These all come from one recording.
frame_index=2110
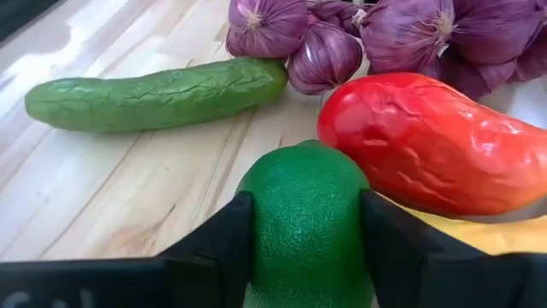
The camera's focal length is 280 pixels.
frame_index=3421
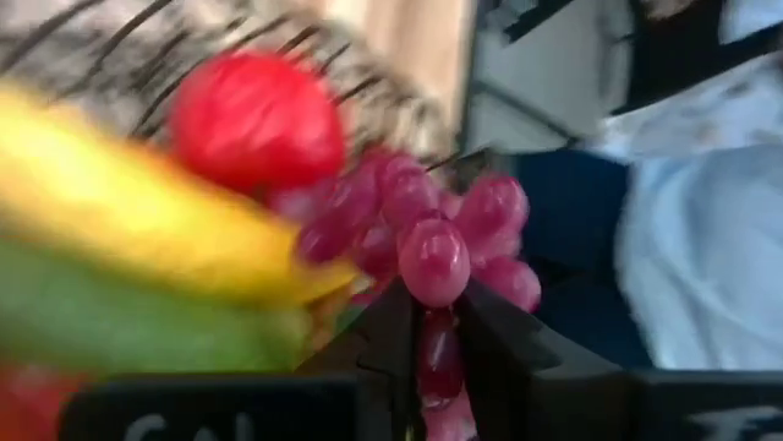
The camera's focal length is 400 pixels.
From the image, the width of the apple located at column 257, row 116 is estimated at 7 cm.
